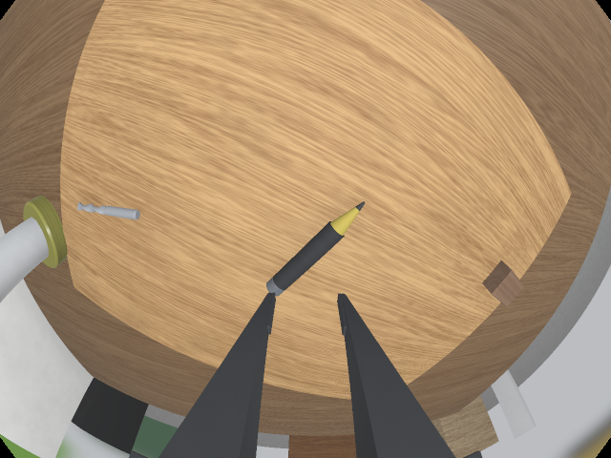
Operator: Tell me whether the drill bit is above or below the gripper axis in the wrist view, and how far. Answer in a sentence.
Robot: In the end effector frame, the vertical misalignment between the approach axis and the drill bit is 47 mm up.
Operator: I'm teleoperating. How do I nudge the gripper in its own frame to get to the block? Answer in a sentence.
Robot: In the end effector's own frame, reaching the block takes a move of 186 mm to the right, 20 mm down and 16 mm forward.
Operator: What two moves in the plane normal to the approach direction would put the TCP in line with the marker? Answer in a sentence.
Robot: The end effector points straight at the marker after shifting 4 mm to the right and 18 mm up.
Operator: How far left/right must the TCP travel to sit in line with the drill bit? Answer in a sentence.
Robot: The lateral shift required before the jaws line up with the drill bit is 157 mm to the left.
